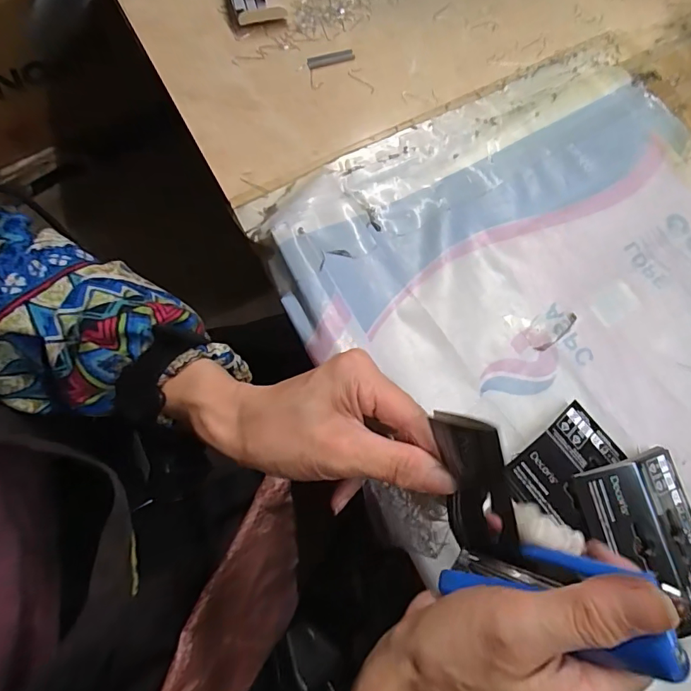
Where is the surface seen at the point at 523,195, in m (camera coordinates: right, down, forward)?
(0.164, -0.138, 0.384)

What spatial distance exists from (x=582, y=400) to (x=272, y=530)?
0.297 m

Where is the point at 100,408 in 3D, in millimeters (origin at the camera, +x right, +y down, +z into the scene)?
(-140, 34, 291)

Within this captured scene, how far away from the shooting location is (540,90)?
0.406 m

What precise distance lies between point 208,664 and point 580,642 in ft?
1.120

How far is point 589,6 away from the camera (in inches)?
17.21

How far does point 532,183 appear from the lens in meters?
0.386

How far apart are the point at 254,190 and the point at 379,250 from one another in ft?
0.406

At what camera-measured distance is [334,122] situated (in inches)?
16.31

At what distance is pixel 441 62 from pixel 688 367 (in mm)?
369

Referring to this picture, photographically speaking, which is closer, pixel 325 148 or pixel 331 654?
pixel 331 654

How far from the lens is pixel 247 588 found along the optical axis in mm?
438

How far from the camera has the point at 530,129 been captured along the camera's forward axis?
399mm

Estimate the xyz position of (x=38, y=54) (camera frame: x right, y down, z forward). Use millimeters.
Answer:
(-544, -527, 827)

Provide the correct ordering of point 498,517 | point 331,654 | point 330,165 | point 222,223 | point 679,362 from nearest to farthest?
point 498,517, point 331,654, point 679,362, point 330,165, point 222,223

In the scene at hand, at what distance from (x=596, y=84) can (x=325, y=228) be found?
324 millimetres

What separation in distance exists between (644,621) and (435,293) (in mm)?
249

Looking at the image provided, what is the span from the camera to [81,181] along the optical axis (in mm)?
1121

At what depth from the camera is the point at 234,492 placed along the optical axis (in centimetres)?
49.5

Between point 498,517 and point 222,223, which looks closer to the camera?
point 498,517

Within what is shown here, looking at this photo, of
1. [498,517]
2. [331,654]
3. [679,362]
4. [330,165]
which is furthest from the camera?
[330,165]

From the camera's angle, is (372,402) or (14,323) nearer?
(372,402)

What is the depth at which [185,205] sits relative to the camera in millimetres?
1219
